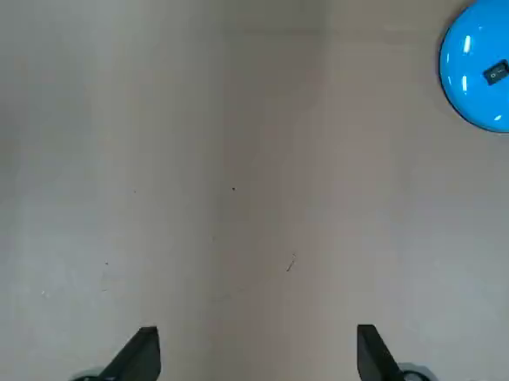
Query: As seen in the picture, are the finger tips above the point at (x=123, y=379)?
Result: Yes.
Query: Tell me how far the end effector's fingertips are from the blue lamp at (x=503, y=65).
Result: I estimate 323 mm.
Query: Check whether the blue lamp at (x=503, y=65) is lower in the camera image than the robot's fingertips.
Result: No.
